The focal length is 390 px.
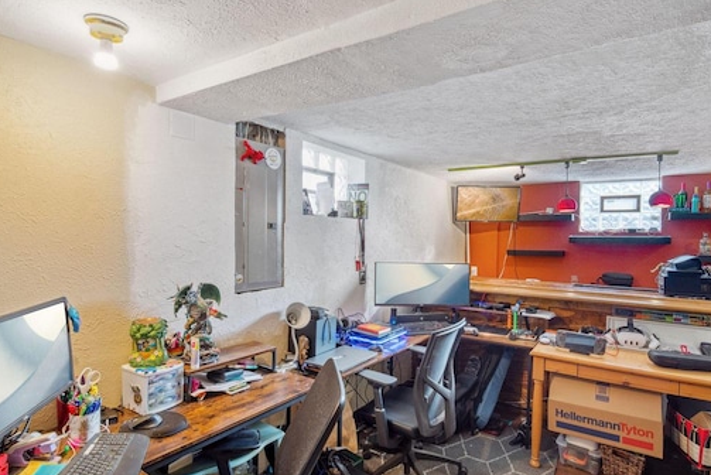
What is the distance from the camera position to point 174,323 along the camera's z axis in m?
1.99

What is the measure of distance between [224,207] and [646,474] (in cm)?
292

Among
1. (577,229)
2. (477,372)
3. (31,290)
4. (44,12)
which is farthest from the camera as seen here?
(577,229)

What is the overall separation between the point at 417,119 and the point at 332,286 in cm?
137

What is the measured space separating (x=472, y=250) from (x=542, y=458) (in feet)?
11.1

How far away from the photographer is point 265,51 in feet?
4.83

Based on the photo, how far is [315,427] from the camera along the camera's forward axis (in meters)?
1.05

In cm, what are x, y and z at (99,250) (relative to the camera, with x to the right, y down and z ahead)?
(-108, 6, 171)

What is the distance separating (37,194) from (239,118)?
92 cm

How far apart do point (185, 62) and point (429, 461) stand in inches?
105

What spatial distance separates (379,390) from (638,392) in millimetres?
1535

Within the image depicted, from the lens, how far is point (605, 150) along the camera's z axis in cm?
314

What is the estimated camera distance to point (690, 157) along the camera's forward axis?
3.35m

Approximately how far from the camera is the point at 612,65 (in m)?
1.63

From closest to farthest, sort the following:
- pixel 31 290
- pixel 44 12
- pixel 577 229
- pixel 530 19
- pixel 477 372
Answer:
pixel 530 19 → pixel 44 12 → pixel 31 290 → pixel 477 372 → pixel 577 229

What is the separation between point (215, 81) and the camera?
164cm

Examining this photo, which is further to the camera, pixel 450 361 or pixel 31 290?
pixel 450 361

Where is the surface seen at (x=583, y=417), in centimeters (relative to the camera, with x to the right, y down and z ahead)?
(141, 112, 233)

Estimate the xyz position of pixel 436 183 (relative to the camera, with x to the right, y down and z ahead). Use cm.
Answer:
(98, -65, 464)

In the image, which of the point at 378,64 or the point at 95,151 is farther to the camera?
the point at 95,151

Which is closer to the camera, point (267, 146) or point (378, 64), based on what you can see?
point (378, 64)

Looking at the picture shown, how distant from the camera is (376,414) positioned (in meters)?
2.24

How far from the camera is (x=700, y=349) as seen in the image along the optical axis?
2.39 meters
